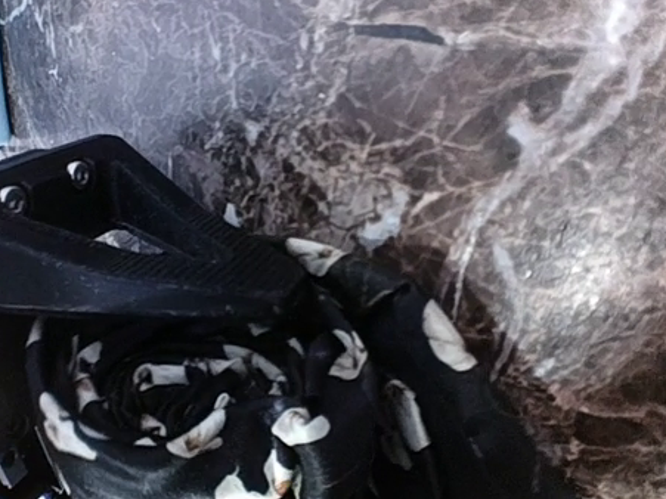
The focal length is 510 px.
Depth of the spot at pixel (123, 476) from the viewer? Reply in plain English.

The photo places the spot at pixel (123, 476) at a depth of 7.1 cm.

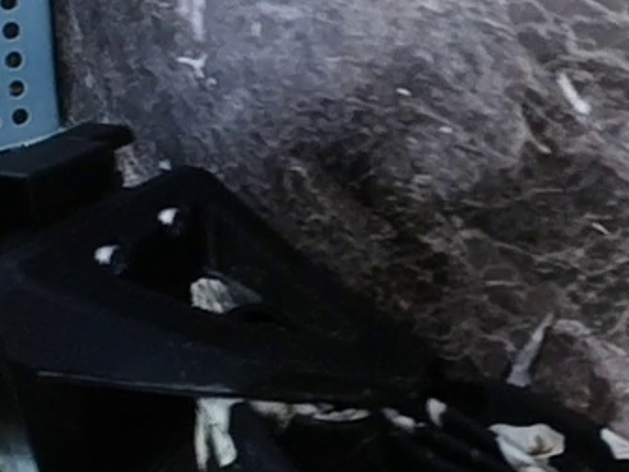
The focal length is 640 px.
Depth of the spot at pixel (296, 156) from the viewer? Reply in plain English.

The photo places the spot at pixel (296, 156) at a depth of 14.6 cm.

